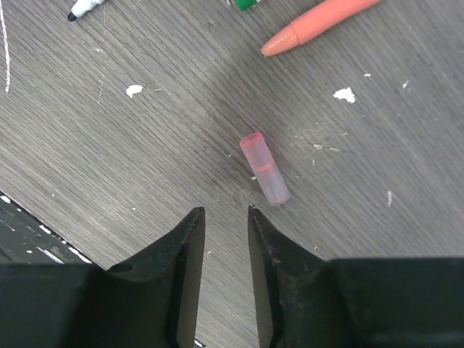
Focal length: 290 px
The true width of the small translucent pinkish pen cap at column 254, row 145 is 1.2 cm.
The image puts the small translucent pinkish pen cap at column 254, row 145 at a depth of 14.8 cm.
